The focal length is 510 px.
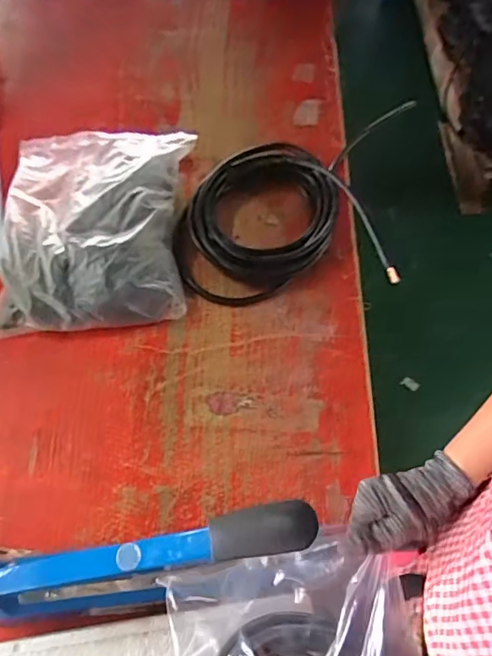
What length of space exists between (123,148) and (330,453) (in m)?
0.567

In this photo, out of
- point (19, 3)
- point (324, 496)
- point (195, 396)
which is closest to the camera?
point (324, 496)

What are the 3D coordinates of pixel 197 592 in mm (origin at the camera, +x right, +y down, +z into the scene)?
(-51, 286, 496)

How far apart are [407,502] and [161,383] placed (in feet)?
1.287

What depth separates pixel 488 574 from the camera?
12.49 inches

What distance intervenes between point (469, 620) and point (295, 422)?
1.233 feet

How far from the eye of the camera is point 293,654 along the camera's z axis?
423 millimetres

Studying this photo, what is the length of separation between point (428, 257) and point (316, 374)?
42.44 inches

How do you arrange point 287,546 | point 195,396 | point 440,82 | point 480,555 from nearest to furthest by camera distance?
point 480,555 < point 287,546 < point 195,396 < point 440,82

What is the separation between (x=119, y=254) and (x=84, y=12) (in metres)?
0.613

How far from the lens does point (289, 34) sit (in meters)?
1.034

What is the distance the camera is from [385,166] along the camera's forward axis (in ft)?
5.704

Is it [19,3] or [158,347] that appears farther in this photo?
[19,3]

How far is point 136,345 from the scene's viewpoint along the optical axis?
73.7 cm

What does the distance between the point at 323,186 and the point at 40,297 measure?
17.39 inches

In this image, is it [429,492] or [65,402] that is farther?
[65,402]

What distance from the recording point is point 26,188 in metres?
0.847

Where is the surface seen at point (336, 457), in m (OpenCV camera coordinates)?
(0.119, 0.176, 0.656)

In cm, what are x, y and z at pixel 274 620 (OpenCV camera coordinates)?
(2.9, 28.5, 44.4)

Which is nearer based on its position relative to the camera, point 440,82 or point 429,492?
point 429,492

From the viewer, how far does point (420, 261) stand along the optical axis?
166.5 cm

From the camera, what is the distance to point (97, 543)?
58.2 centimetres

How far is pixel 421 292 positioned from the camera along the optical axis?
164.8cm
